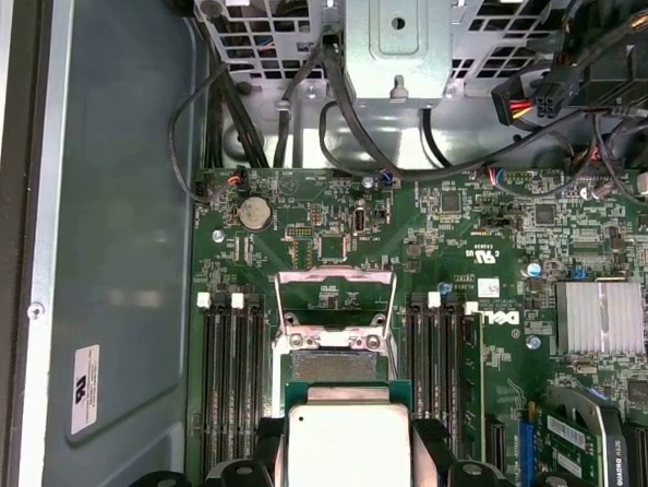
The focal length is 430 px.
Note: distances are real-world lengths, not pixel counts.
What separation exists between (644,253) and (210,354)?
27.4 cm

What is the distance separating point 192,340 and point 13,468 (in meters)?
0.15

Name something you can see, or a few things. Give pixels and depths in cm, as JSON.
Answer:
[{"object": "cpu cover", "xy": [336, 294], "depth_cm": 26.8}, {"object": "silver heatsink", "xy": [599, 316], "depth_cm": 25.2}]

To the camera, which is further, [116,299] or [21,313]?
[116,299]

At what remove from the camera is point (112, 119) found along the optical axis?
17.0 centimetres

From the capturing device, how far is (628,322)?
0.812 feet

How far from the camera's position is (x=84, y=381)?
15.6cm

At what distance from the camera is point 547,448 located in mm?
231

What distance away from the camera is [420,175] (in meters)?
0.27

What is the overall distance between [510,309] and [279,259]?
14.5 cm

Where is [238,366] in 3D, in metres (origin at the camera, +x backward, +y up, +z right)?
(-0.263, -0.075, -0.053)

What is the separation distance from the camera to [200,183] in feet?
0.90

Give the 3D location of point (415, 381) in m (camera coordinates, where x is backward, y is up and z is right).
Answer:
(-0.259, -0.083, 0.055)

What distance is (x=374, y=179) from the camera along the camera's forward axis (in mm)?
274

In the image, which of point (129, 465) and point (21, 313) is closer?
point (21, 313)

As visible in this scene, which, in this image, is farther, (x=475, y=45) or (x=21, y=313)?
(x=475, y=45)

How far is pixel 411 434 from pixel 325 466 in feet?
0.10

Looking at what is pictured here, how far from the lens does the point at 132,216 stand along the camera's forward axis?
7.61 inches
